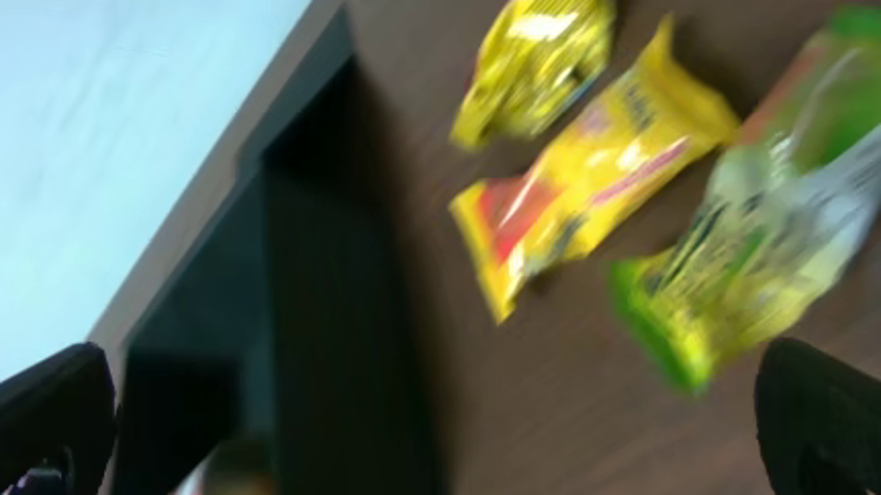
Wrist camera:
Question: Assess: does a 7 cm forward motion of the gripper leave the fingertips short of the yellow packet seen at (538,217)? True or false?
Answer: True.

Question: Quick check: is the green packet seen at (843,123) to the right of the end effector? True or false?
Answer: True.

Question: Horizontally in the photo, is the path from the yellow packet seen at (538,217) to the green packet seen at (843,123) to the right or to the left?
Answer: Right.

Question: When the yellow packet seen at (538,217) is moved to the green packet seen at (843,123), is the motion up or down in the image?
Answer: Up.

